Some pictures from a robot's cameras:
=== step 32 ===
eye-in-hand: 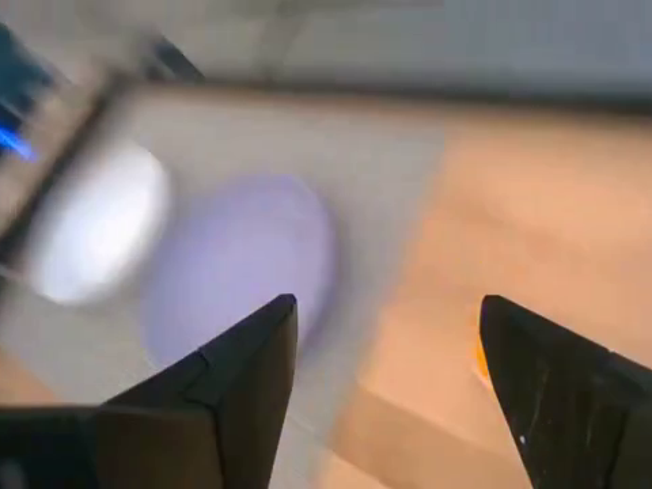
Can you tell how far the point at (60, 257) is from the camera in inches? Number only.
19.1
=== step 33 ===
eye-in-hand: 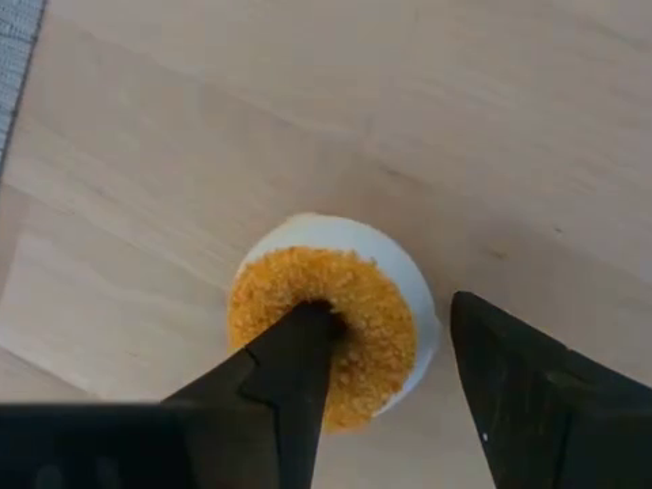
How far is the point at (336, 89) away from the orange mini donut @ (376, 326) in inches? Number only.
2.3
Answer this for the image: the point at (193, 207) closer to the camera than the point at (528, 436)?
No
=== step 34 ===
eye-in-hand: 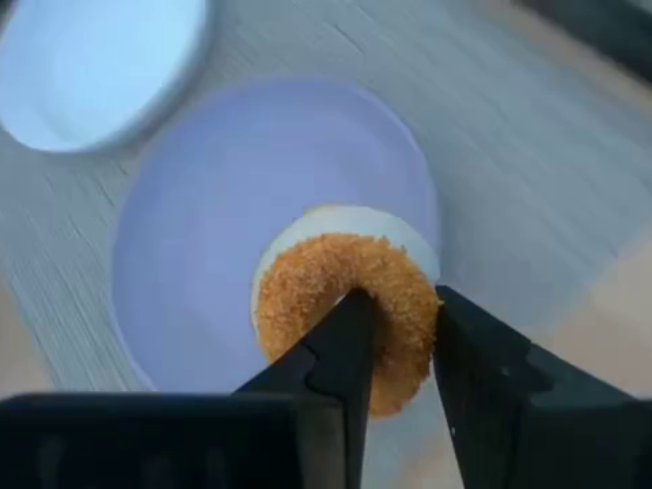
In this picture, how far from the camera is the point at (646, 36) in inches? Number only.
8.1
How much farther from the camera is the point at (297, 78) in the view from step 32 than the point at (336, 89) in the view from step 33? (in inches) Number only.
12.8
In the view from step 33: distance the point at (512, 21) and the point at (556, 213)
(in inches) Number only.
1.8
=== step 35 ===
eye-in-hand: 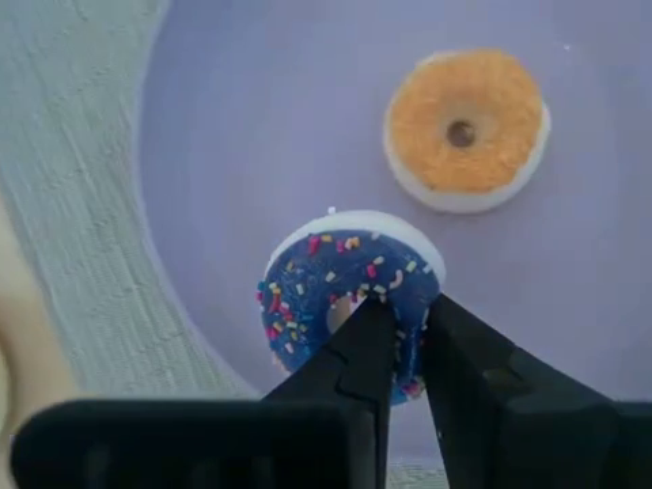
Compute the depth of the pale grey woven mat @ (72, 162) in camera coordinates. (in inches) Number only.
7.6
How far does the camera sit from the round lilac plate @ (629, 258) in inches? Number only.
5.2
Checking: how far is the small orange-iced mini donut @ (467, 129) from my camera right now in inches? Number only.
5.0
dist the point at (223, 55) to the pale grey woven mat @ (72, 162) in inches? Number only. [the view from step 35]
3.3
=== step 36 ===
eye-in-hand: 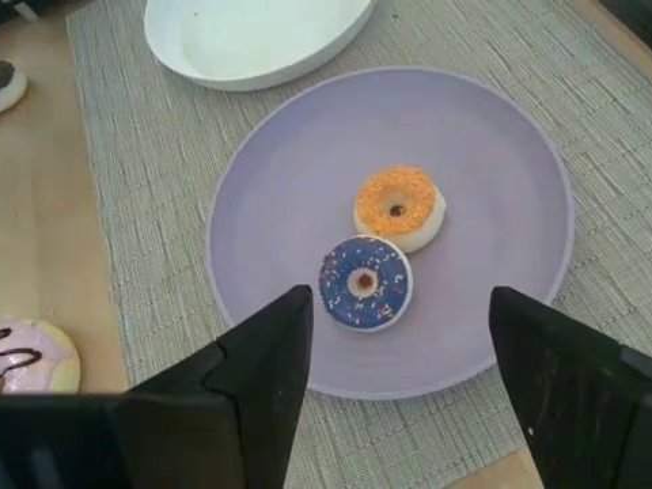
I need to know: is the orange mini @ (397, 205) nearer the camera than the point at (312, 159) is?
Yes
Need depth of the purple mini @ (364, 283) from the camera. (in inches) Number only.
8.9
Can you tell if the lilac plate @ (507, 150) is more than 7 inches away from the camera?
Yes
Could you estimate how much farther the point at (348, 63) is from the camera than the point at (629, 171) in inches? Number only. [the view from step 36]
3.4
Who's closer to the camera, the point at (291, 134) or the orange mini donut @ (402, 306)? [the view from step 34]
orange mini donut @ (402, 306)
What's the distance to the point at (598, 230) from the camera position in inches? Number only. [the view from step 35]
5.4
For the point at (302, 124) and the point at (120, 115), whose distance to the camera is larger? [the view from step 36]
point at (120, 115)
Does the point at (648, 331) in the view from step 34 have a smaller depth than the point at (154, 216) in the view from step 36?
Yes
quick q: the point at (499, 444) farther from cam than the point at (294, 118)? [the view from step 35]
No
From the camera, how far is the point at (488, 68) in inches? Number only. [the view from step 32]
13.2
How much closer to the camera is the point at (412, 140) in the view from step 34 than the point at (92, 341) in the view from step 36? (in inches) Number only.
2.2
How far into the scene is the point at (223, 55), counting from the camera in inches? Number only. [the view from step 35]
6.3
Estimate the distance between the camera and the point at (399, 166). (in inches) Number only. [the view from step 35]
5.4
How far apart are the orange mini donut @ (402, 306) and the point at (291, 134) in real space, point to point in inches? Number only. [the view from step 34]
7.9
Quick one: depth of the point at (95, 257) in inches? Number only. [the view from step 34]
12.3
